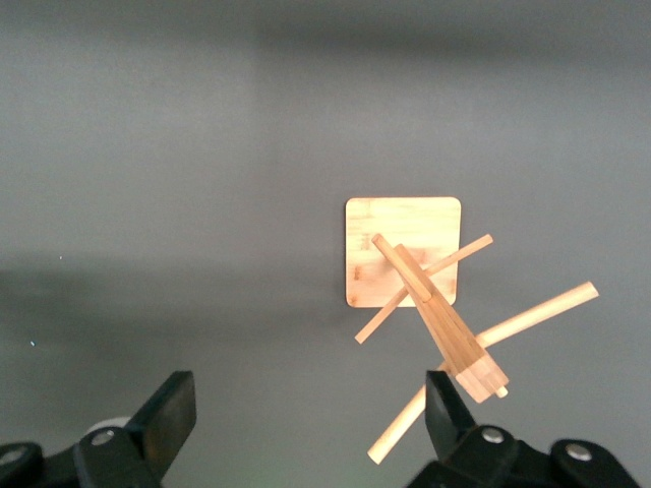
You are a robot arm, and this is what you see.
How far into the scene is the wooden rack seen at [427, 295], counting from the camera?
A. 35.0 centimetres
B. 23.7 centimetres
A. 35.0 centimetres
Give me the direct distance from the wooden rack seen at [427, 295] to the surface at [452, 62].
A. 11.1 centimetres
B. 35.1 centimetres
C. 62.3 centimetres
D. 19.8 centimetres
B. 35.1 centimetres
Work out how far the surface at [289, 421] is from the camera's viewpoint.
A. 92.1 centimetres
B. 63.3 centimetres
B. 63.3 centimetres
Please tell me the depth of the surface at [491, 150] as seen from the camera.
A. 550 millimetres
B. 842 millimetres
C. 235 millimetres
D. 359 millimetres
A. 550 millimetres
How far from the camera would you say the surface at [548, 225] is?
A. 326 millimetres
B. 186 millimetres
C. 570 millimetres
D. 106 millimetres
C. 570 millimetres
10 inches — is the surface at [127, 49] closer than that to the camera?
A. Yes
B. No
B. No
